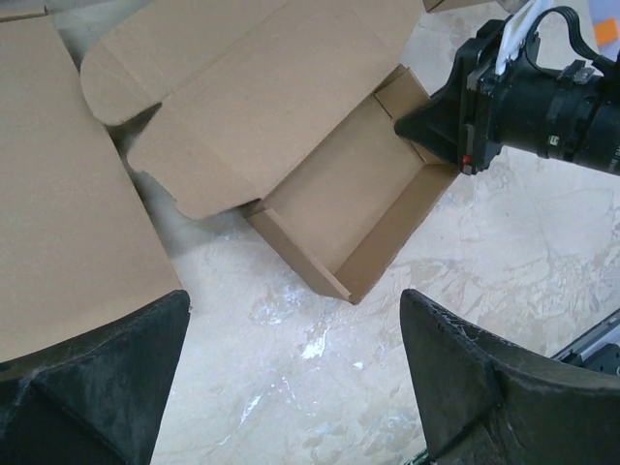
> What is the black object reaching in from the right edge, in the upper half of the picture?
A robot arm with a gripper
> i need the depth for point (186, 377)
about 273 millimetres
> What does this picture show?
A black robotic gripper reaches in from the right to the edge of an open brown cardboard box on a pale, marked surface, with more flat cardboard to the left and two dark gripper fingers in the foreground.
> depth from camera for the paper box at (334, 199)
about 332 millimetres
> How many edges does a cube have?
A cube has twelve edges.
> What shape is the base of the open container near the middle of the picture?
Its base is rectangular.
